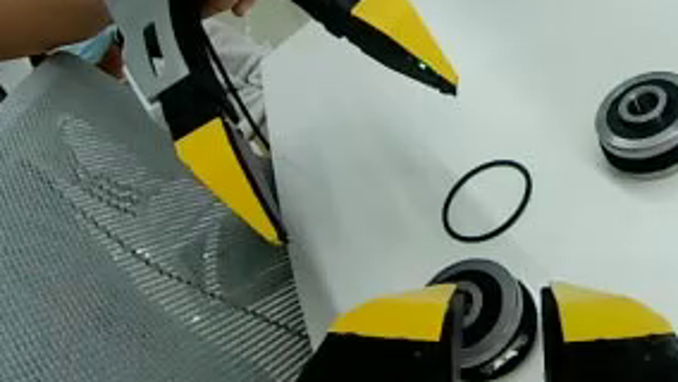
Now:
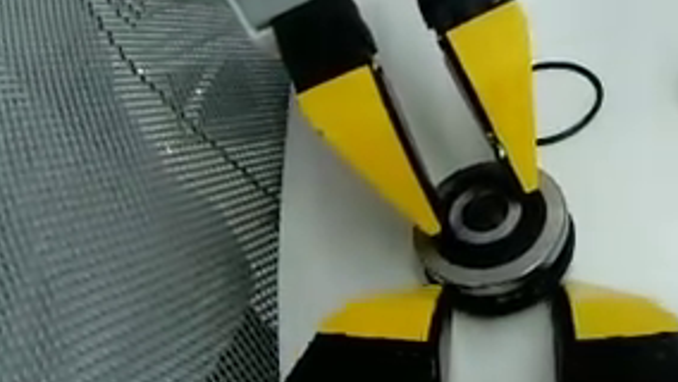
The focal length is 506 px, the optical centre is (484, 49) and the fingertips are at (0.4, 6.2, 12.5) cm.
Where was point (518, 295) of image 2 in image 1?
[496, 364]
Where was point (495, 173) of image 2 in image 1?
[460, 270]
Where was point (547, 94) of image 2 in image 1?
[486, 193]
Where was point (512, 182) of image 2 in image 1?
[474, 274]
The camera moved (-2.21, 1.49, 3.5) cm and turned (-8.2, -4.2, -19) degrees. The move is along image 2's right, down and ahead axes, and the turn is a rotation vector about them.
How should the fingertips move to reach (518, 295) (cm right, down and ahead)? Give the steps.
Same point in image 1: (496, 364)
Lens distortion: too large to triangulate
Depth by eye ≈ 11.6 cm
Right of the camera ≈ 0.9 cm
Down from the camera ≈ 6.2 cm
From the fingertips = (right, down, depth) - fingertips = (0.9, 6.2, 11.6) - (0.4, 6.2, 12.5) = (0.5, 0.0, -0.9) cm
Is that point where the fingertips would close? yes
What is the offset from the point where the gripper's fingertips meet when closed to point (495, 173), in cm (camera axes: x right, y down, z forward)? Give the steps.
Same point in image 1: (460, 270)
Lens distortion: too large to triangulate
Depth by eye ≈ 13.8 cm
Right of the camera = (x - centre x) * depth / focal length = (495 - 484) * 13.8 / 506 = 0.3 cm
Down from the camera = (y - centre y) * depth / focal length = (173 - 49) * 13.8 / 506 = 3.4 cm
From the fingertips = (right, down, depth) - fingertips = (0.3, 3.4, 13.8) - (0.4, 6.2, 12.5) = (-0.1, -2.8, 1.3) cm
Is that point where the fingertips would close? no
